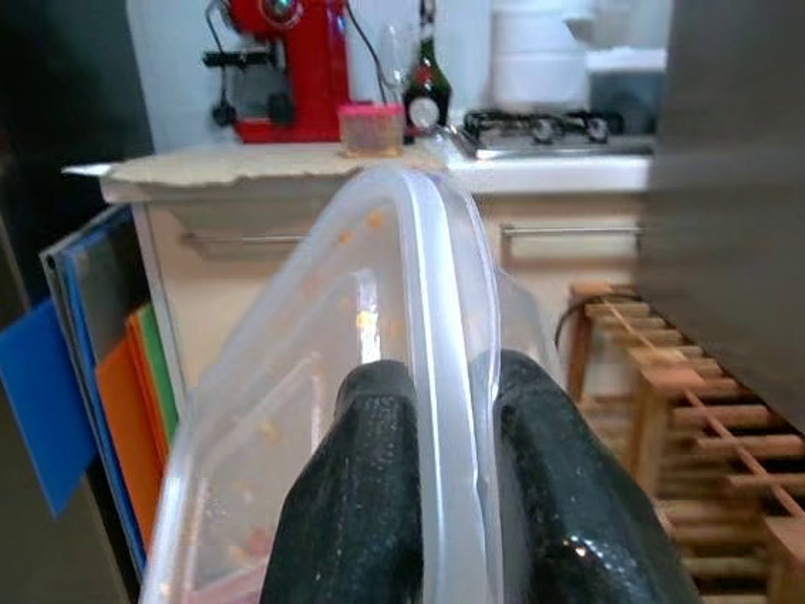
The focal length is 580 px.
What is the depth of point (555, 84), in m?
1.005
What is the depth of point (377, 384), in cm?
8.2
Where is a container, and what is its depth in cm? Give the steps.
Location: (371, 128)
Endpoints: (340, 130), (403, 130)
Span in pixels = 403 - 340 = 63 px
Real span ≈ 9.1 cm
Depth = focal length · real span / span in pixels = 580 · 9.1 / 63 = 83.8 cm
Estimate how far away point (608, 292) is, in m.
0.805
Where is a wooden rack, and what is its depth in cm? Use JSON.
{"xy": [758, 515], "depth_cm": 41.5}
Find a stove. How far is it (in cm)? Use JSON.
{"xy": [492, 134], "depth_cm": 93.0}
